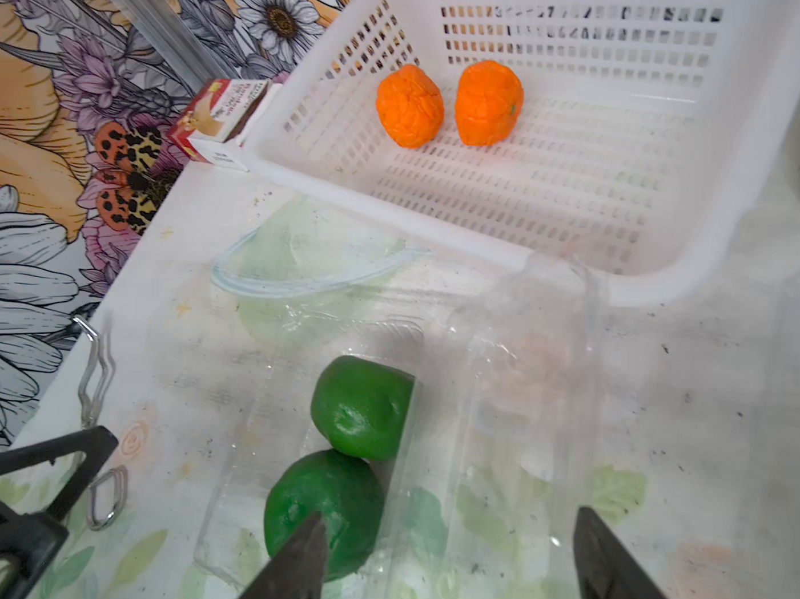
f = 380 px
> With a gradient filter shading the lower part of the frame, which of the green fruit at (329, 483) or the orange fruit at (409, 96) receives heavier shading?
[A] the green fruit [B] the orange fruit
[A] the green fruit
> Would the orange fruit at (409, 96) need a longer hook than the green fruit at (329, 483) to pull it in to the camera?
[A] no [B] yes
[B] yes
